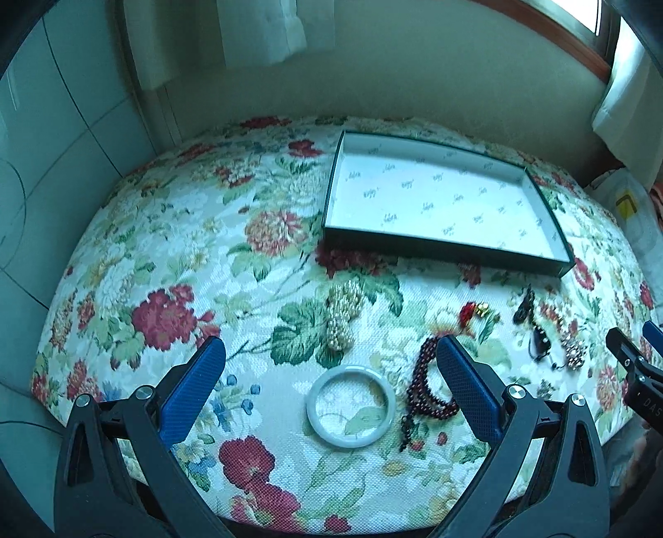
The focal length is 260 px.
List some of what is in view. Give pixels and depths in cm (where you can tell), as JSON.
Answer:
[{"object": "white bangle", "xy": [350, 406]}, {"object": "empty dark-green tray", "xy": [448, 250], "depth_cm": 23.8}, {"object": "red-and-gold charm", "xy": [473, 311], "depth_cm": 21.3}, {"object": "dark red bead bracelet", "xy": [423, 385]}]

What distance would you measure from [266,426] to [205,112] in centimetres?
68.8

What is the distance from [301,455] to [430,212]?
0.962 ft

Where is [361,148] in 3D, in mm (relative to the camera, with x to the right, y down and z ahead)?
(47, -186, 367)

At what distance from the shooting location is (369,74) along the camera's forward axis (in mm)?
440

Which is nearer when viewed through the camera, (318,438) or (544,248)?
(318,438)

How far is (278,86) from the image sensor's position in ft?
1.523

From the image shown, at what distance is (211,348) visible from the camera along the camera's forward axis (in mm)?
103

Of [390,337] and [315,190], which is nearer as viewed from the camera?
[390,337]

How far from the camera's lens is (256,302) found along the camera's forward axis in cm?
23.2

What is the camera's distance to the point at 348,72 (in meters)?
0.439

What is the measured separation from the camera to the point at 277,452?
15.7 centimetres

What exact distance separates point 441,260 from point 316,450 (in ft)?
0.717

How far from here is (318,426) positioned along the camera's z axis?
166 mm

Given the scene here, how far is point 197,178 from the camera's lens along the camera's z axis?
34.7cm

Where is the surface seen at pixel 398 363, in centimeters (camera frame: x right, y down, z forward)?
(5.7, 8.2, 19.9)

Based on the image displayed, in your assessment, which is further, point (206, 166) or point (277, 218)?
point (206, 166)

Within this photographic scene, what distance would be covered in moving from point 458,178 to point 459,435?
34.4 centimetres
